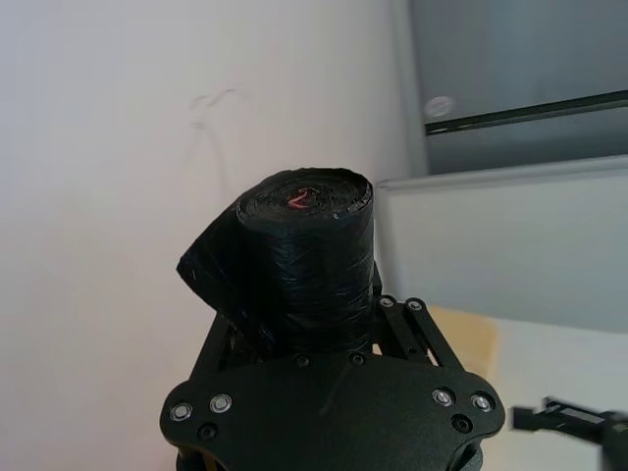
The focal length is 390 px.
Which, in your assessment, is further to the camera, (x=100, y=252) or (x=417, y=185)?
(x=417, y=185)

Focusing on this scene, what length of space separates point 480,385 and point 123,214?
13.62 inches

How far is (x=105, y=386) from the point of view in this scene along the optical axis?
35.8 centimetres

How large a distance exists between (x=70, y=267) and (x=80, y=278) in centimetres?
1.4

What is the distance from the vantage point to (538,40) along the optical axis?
2.962ft

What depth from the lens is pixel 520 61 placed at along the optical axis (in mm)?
927

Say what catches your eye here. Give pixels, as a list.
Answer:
- bag [310, 255]

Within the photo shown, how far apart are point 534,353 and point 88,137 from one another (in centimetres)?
73.0

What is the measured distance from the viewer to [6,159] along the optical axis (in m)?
0.279

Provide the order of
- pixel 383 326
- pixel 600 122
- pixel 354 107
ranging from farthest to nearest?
pixel 600 122, pixel 354 107, pixel 383 326

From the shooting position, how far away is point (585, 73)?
2.935 ft

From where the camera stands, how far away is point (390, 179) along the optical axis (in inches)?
32.59

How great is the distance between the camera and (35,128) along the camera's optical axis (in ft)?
0.969

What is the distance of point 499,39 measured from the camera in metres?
0.925

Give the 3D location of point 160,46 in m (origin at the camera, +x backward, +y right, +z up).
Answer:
(-0.375, -0.152, 0.179)

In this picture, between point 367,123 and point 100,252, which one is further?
point 367,123

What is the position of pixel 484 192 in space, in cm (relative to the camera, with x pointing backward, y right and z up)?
(-74.1, 32.4, 7.1)

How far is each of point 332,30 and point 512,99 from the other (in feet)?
1.919
